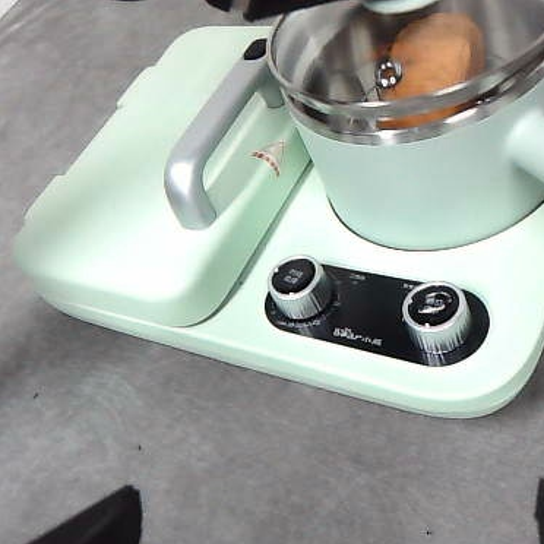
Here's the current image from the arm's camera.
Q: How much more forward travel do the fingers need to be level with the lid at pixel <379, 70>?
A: Estimated 11.0 inches.
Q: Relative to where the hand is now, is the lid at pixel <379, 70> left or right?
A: That's right.
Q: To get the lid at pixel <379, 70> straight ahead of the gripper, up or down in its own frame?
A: It's up in the gripper's frame.
